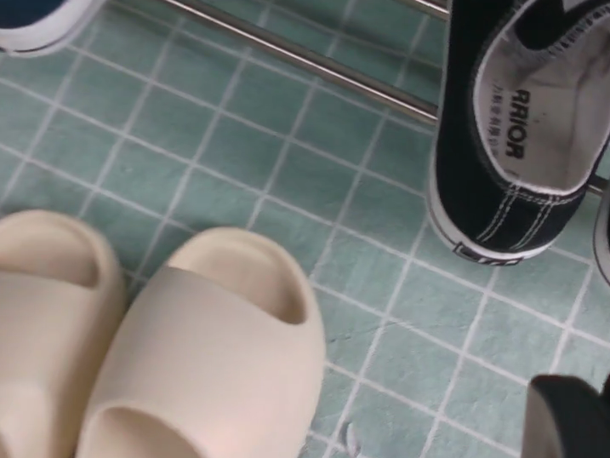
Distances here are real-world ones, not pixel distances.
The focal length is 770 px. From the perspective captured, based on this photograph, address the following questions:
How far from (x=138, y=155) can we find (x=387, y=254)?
0.541 feet

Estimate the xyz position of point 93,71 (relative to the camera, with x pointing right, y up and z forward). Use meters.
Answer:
(-0.136, 0.101, 0.490)

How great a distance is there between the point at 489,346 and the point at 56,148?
0.287 meters

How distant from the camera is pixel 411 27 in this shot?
0.497 m

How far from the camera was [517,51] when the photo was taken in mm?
345

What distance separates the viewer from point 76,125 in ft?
1.577

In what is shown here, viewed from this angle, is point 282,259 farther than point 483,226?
Yes

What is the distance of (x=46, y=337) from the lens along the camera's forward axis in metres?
0.387

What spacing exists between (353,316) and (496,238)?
12.7cm

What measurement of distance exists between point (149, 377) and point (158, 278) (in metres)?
0.066

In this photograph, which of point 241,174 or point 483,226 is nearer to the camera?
point 483,226

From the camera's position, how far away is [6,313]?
1.275ft

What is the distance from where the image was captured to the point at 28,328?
0.387 m

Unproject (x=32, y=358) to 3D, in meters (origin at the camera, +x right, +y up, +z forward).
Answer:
(-0.136, -0.065, 0.378)

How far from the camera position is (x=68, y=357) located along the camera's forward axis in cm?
39.1

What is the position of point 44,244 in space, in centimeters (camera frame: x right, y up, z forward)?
(-15.1, -0.9, 43.9)

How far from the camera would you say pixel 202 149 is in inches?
18.77

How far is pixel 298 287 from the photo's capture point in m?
0.432

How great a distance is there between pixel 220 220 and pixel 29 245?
0.369 ft

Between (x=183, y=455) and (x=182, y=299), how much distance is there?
8.1 cm
